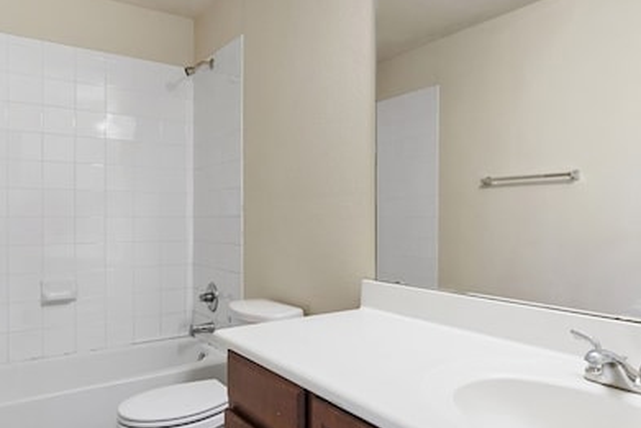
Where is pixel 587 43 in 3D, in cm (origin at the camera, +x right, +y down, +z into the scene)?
(63, -40, 108)

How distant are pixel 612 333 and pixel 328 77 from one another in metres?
1.36

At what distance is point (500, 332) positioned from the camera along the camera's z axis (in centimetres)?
119

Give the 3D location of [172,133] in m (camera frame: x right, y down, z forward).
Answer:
(-0.89, -0.50, 3.16)

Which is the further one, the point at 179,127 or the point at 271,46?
the point at 179,127

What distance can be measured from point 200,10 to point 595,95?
263 centimetres

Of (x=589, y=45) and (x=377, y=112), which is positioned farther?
(x=377, y=112)

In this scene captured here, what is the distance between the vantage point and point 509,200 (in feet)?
4.13

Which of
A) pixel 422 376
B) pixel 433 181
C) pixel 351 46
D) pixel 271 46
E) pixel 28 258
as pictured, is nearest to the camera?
pixel 422 376

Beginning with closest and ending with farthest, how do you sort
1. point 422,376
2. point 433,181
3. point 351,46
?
point 422,376
point 433,181
point 351,46

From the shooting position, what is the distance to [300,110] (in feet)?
6.82

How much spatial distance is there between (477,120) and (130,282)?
7.75 feet

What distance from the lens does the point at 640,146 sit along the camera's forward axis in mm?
968

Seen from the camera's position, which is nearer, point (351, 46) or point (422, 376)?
point (422, 376)

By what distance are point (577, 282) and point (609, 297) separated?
8 centimetres

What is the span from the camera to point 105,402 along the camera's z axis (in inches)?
96.0

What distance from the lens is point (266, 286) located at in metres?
2.35

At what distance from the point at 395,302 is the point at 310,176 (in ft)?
2.30

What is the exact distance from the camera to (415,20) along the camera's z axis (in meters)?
1.56

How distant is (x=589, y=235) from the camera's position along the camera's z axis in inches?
41.8

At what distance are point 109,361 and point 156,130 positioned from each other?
1.35 meters

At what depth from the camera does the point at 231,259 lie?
271 centimetres

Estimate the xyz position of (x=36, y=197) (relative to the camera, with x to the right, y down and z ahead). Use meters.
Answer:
(-1.47, -0.09, 2.78)
